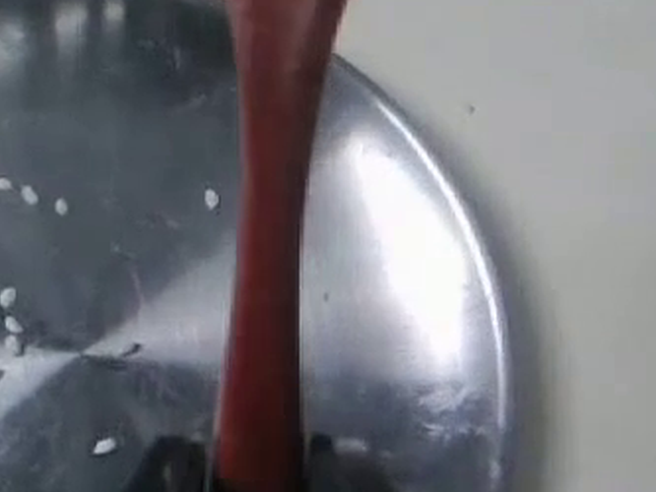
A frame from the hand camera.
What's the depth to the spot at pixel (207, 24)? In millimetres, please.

235 millimetres

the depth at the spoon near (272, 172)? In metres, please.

0.10 metres

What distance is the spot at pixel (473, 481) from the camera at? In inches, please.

8 inches

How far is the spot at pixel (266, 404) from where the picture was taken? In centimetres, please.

10 centimetres

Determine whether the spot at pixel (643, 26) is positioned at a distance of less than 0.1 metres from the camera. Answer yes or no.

no

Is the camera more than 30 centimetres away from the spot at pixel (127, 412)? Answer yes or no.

no

